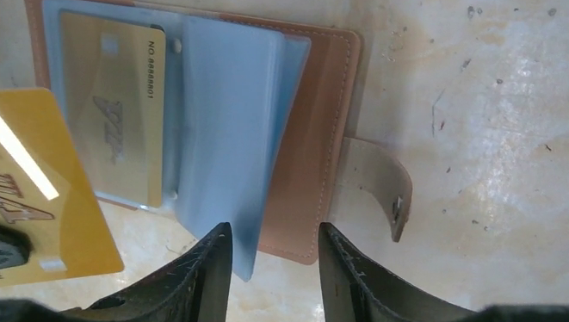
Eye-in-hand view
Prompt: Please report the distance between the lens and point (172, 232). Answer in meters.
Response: Estimated at 0.205 meters.

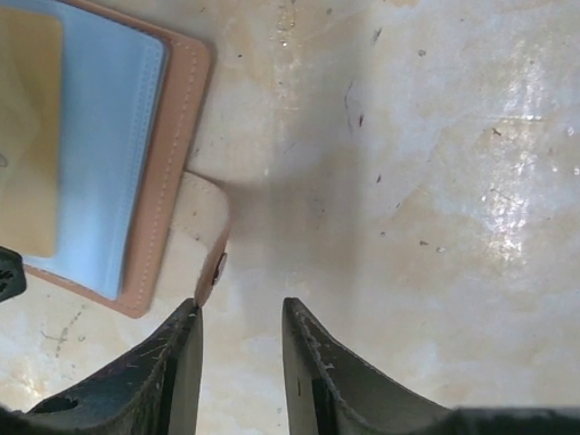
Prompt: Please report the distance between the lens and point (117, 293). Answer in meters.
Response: Estimated at 0.186 meters.

